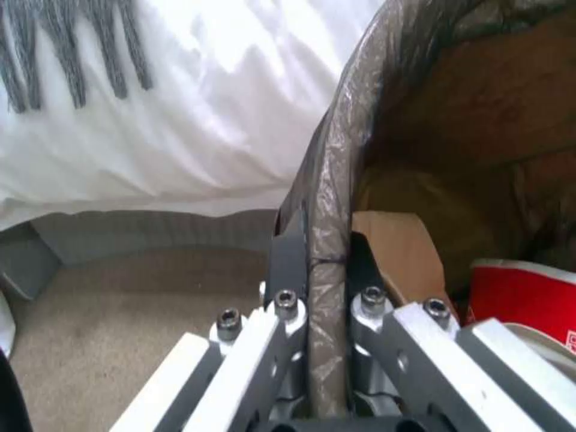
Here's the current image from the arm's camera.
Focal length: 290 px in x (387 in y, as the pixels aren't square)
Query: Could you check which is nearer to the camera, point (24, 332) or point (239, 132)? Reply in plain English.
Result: Looks like point (239, 132).
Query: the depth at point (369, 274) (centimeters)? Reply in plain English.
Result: 11.2 cm or so.
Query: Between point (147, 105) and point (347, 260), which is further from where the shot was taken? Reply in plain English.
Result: Point (147, 105), it's more distant.
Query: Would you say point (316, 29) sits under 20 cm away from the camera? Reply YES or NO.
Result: NO.
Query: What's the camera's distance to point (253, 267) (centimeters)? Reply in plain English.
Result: It's 71.4 cm away.
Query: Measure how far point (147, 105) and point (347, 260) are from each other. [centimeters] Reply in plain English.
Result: Looks like 36.2 cm.
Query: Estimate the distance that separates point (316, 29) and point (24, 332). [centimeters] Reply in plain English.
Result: Roughly 75.6 cm in a straight line.
